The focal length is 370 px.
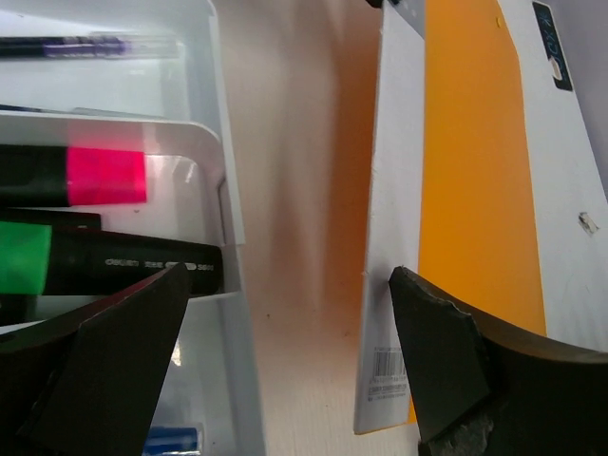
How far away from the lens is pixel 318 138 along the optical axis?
9.71 inches

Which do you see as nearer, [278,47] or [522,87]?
[278,47]

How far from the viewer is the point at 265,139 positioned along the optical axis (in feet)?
0.751

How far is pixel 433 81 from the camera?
298mm

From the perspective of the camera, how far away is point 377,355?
138 millimetres

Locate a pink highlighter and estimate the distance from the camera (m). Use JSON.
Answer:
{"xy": [96, 175], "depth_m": 0.163}

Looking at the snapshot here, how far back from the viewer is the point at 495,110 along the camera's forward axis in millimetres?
336

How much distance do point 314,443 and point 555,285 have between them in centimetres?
26.0

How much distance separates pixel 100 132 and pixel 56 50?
0.194 feet

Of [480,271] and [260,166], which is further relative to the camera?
[480,271]

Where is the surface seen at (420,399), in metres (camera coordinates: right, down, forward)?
(0.036, 0.051, 0.114)

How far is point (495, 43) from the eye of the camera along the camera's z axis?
360mm

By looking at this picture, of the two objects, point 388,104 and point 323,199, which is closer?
point 388,104

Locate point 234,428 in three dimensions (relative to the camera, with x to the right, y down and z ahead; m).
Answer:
(-0.034, 0.095, 0.180)

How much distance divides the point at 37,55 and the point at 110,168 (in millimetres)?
71

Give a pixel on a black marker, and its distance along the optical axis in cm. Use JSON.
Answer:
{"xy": [143, 269], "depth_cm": 15.8}

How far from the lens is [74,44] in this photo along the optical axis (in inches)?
7.24

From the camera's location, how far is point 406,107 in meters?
0.172

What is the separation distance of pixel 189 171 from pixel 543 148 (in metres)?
0.347
